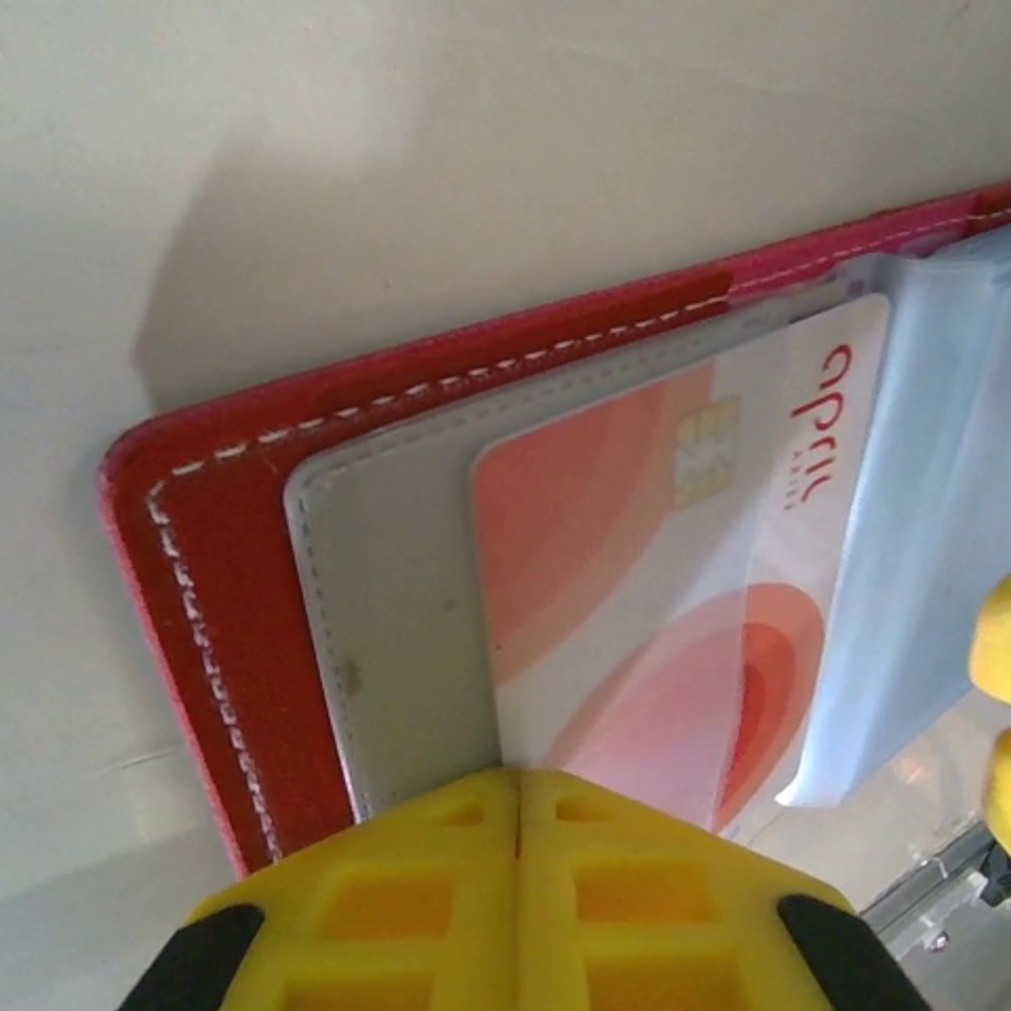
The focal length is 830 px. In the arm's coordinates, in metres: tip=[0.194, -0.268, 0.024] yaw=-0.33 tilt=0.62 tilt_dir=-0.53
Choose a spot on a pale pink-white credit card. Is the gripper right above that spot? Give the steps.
Pale pink-white credit card: at (635, 569)
Going straight down, the gripper lands at: (477, 762)
Offset right in the image ~ 0.015 m
Offset up in the image ~ 0.027 m
Image right, in the arm's axes = (cos(yaw), sin(yaw)) = (cos(-0.33), sin(-0.33)) = (0.946, -0.324)
Image up, in the arm's axes = (-sin(yaw), cos(yaw)) = (0.324, 0.946)
Move = offset right * image right + offset up * image up = 0.015 * (0.946, -0.324) + 0.027 * (0.324, 0.946) = (0.023, 0.021) m
Goal = tip + move = (0.194, -0.268) + (0.023, 0.021) = (0.217, -0.247) m
Length of the move = sqrt(0.023**2 + 0.021**2) = 0.031 m
Lined up (within 0.02 m)? 0.031 >= 0.02, so no
